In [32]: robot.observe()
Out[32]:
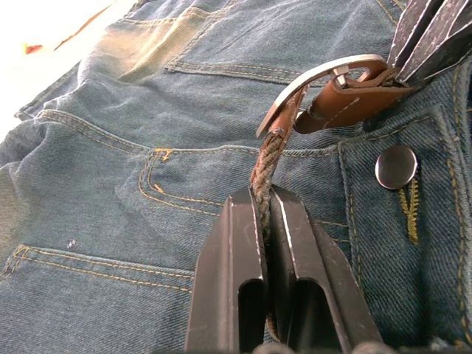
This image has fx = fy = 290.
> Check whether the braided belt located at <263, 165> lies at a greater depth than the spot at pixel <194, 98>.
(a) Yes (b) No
(b) No
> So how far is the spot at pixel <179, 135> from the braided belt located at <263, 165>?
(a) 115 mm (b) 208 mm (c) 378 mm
(a) 115 mm
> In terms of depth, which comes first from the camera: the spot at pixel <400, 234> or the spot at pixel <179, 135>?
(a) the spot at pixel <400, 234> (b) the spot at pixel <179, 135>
(a) the spot at pixel <400, 234>
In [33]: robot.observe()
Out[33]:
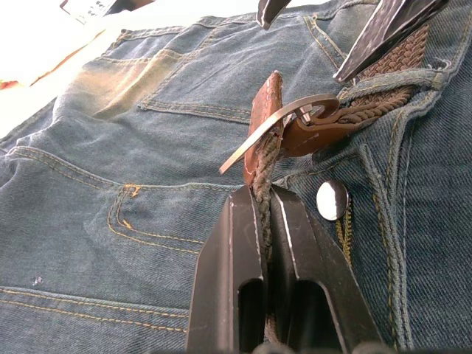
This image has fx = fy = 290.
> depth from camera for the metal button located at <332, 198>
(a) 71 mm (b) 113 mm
(b) 113 mm
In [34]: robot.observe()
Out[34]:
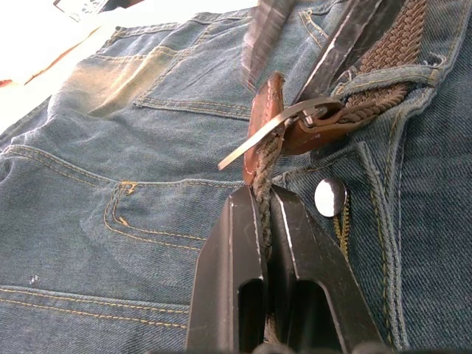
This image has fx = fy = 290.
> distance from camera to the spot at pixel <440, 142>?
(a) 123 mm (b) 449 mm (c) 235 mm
(a) 123 mm
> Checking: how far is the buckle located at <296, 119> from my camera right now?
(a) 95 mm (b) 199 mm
(a) 95 mm
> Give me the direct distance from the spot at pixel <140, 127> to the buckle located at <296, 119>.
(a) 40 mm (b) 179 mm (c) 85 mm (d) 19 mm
(b) 179 mm
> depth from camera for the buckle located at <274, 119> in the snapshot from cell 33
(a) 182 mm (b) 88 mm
(b) 88 mm
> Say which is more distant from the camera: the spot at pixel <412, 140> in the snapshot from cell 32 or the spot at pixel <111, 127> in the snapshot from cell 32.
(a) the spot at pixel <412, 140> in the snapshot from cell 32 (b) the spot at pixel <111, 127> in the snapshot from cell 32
(b) the spot at pixel <111, 127> in the snapshot from cell 32
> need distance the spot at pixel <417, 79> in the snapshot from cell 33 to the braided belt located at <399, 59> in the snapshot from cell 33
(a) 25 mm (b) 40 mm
(a) 25 mm
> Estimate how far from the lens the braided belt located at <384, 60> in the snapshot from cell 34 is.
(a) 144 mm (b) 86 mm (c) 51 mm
(a) 144 mm
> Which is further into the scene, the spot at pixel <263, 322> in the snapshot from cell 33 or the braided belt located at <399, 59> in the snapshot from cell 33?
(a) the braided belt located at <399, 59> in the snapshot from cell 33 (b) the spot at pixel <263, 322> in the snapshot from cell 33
(a) the braided belt located at <399, 59> in the snapshot from cell 33
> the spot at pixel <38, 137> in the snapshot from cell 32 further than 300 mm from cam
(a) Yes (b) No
(b) No
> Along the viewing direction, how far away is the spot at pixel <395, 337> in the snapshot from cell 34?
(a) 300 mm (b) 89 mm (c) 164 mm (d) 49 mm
(b) 89 mm
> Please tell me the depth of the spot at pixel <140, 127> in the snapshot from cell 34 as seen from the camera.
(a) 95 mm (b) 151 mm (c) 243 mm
(c) 243 mm
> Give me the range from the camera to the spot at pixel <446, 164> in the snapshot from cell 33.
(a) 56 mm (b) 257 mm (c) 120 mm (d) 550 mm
(c) 120 mm
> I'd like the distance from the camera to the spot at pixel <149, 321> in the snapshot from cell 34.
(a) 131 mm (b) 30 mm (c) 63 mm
(a) 131 mm
